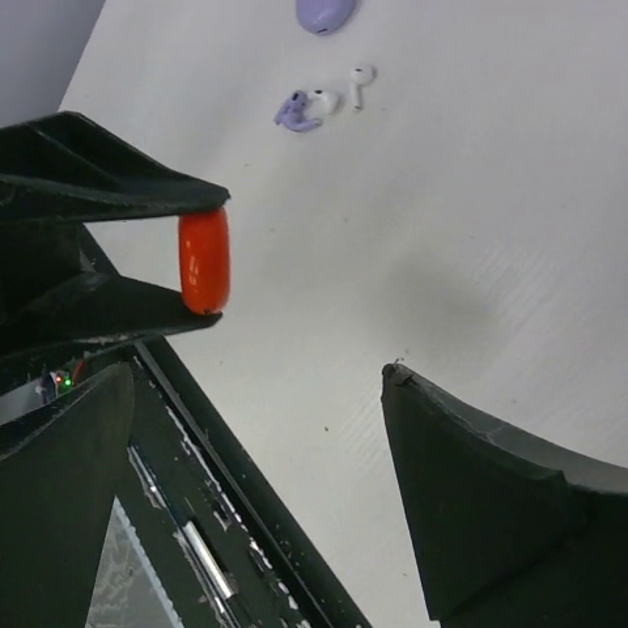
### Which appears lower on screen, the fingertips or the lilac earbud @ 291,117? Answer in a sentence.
In the camera image, the fingertips appear lower than the lilac earbud @ 291,117.

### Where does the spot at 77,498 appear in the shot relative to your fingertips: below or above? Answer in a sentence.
In the shot, the spot at 77,498 is below the fingertips.

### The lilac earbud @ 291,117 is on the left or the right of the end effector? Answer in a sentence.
The answer is right.

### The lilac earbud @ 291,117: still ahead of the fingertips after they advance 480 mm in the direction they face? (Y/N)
N

